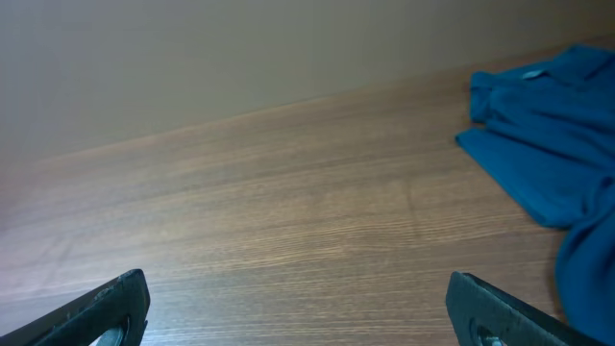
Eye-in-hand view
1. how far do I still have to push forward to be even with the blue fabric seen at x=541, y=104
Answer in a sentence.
In the pointing direction, the distance still to close between the jaws and the blue fabric is 11.6 in.
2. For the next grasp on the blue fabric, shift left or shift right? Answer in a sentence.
To center on the blue fabric, the arm must translate right.
